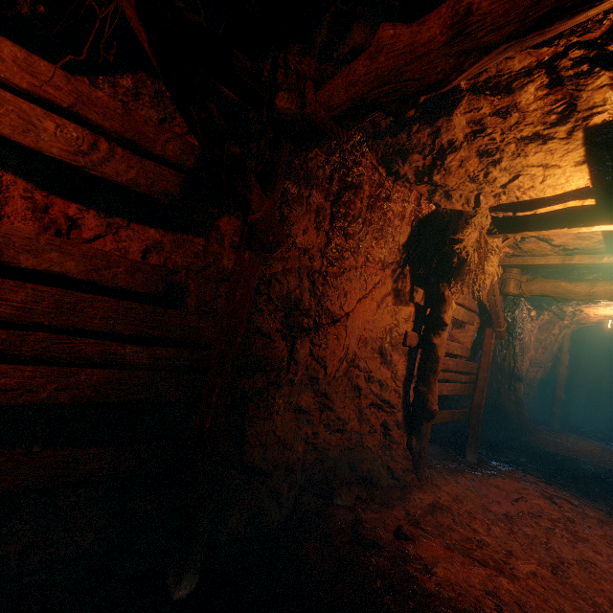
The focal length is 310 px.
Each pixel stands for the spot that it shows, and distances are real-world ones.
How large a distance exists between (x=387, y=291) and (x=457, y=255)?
4.01 ft

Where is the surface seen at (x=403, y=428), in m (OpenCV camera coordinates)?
(1.54, 1.93, 4.84)

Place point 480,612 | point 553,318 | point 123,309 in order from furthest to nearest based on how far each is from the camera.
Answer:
1. point 553,318
2. point 480,612
3. point 123,309

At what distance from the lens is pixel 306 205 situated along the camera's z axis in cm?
357

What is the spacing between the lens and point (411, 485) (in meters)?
4.62

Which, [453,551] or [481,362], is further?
[481,362]

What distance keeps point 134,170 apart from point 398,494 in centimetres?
497

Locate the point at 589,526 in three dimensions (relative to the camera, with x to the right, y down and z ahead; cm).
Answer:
(415, 322, 449)

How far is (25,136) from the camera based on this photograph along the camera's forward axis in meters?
1.75

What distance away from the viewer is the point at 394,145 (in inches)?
148

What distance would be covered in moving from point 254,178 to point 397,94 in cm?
109

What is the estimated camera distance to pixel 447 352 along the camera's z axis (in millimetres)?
5797

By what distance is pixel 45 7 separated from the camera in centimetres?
205

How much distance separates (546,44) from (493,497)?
5885mm

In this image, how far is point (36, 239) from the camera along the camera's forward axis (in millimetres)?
1812

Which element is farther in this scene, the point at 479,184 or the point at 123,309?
the point at 479,184

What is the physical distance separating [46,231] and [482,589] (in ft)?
14.9

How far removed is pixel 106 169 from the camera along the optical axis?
201 cm

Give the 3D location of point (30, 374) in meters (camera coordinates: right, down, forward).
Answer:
(-1.67, 0.41, 1.85)

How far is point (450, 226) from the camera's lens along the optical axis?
191 inches

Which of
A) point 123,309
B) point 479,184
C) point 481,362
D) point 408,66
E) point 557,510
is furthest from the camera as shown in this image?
point 481,362

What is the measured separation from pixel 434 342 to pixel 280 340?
265cm

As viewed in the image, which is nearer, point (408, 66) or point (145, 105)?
point (408, 66)
